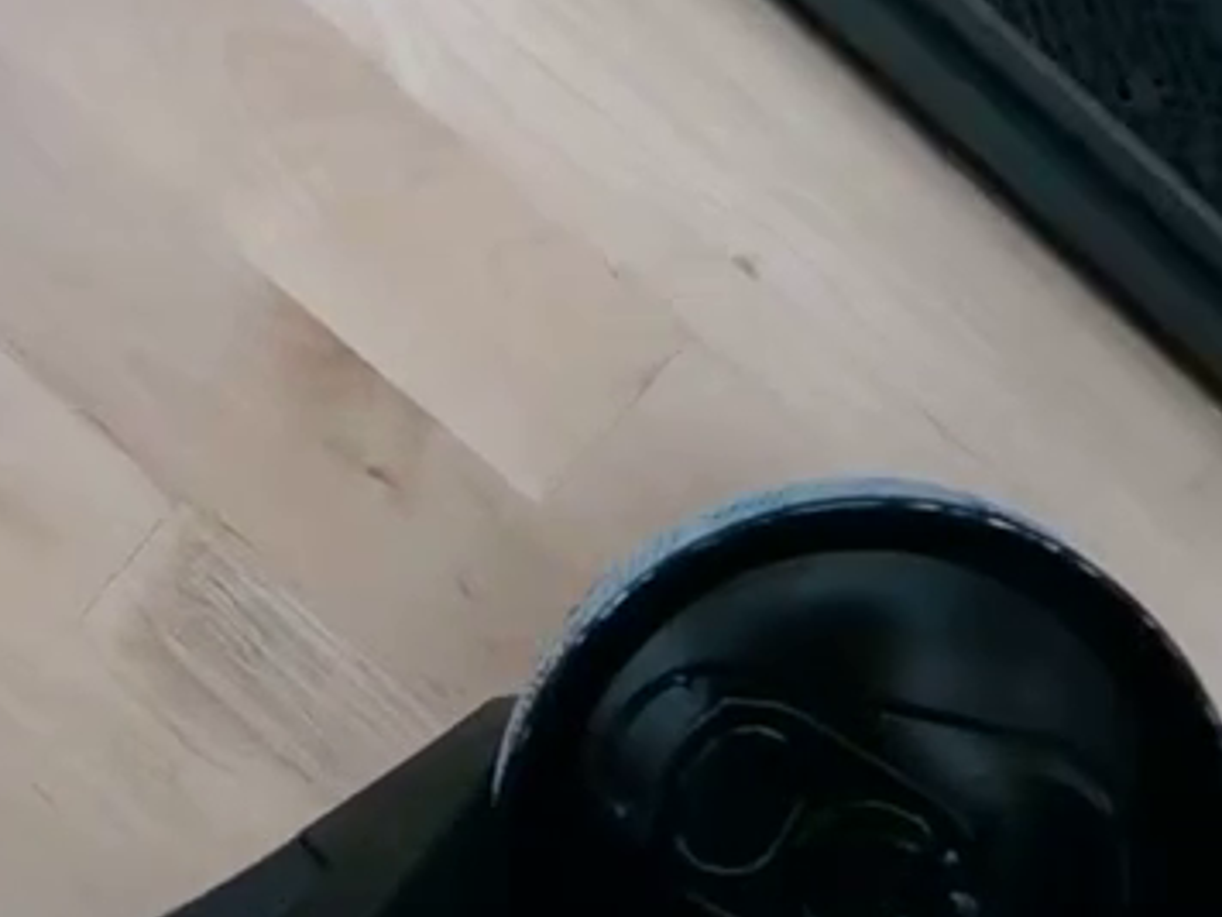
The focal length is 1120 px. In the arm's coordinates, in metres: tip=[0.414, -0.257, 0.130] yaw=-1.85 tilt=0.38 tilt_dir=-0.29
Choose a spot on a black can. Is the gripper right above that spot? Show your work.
Black can: at (866, 822)
Spot straight below the gripper: (839, 726)
Error right in the image: about -0.001 m
Error up in the image: about -0.003 m
Image right, in the arm's axes = (cos(yaw), sin(yaw)) = (cos(-1.85), sin(-1.85)) = (-0.276, -0.961)
Image up, in the arm's axes = (-sin(yaw), cos(yaw)) = (0.961, -0.276)
Move = error right * image right + error up * image up = -0.001 * (-0.276, -0.961) + (-0.003) * (0.961, -0.276) = (-0.003, 0.002) m
Goal = tip + move = (0.414, -0.257) + (-0.003, 0.002) = (0.411, -0.255) m
Length of the move = sqrt((-0.003)^2 + 0.002^2) = 0.004 m
Lined up (within 0.02 m)? 0.004 < 0.02, so yes
